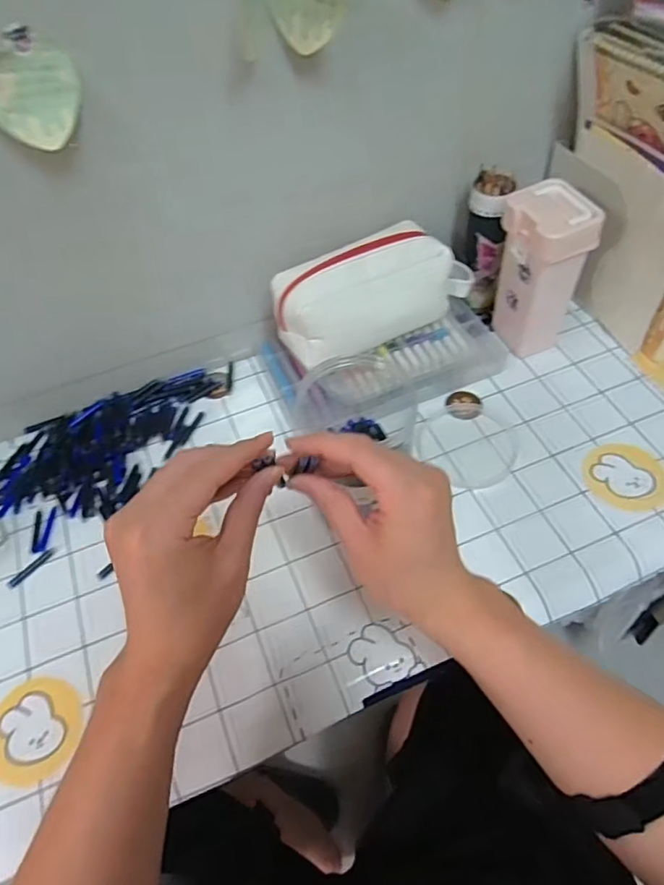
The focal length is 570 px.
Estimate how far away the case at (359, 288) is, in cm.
60.1
